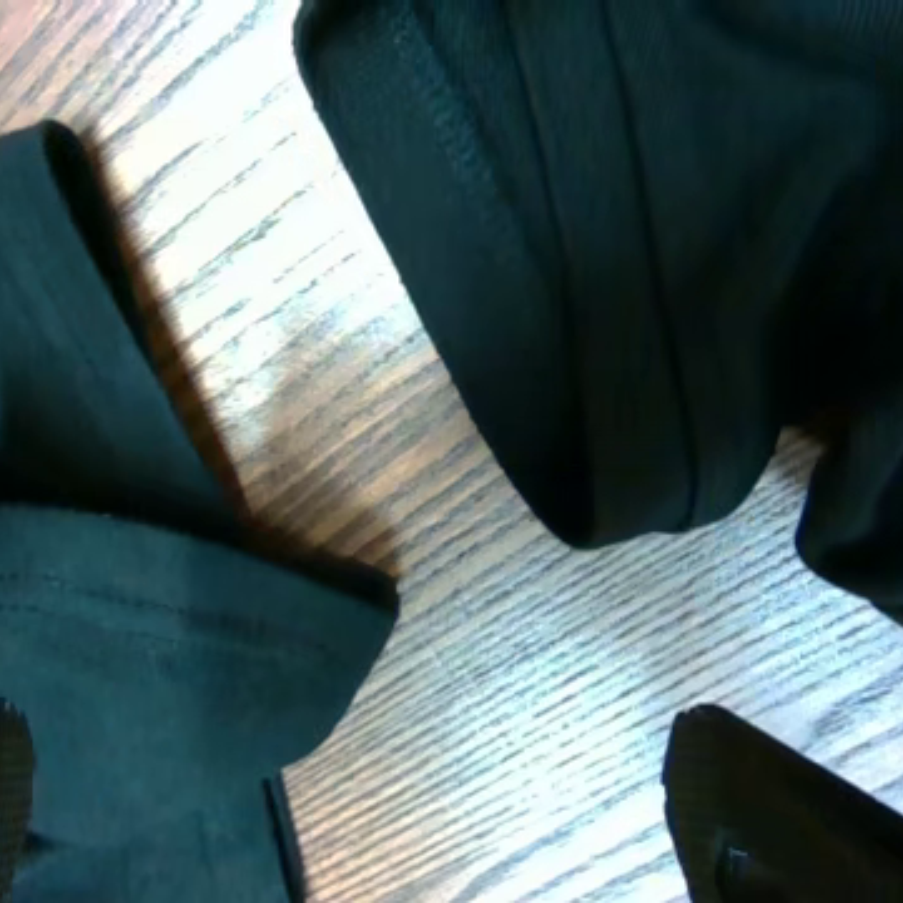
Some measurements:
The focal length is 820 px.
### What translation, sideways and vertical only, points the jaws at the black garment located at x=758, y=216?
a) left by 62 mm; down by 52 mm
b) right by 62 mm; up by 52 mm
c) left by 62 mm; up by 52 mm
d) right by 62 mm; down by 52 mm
b

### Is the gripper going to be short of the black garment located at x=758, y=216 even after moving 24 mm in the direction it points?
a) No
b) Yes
b

